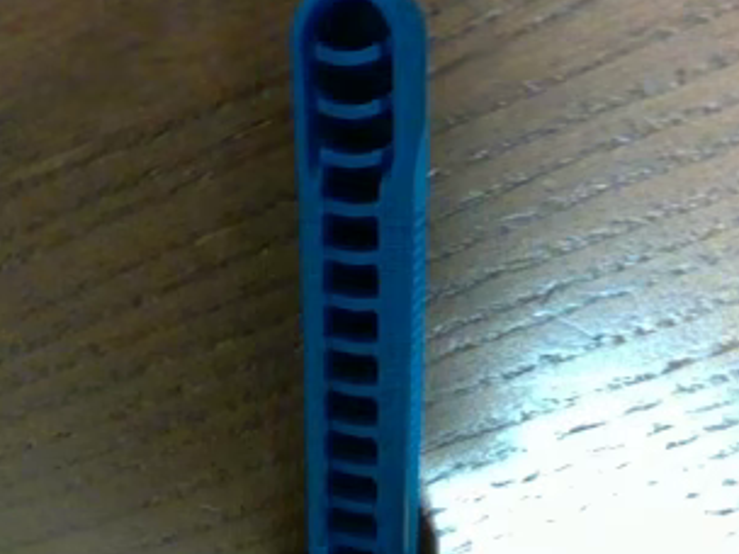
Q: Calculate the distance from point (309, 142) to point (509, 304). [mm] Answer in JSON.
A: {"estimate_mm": 30}
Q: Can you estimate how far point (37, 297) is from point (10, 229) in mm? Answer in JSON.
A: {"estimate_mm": 8}
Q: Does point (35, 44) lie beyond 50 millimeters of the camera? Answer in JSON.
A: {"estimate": true}
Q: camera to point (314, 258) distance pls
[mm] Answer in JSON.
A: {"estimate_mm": 74}
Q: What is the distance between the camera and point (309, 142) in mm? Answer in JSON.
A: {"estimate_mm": 71}
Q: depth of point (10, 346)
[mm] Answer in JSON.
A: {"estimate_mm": 83}
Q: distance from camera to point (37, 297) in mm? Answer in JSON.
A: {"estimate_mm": 82}
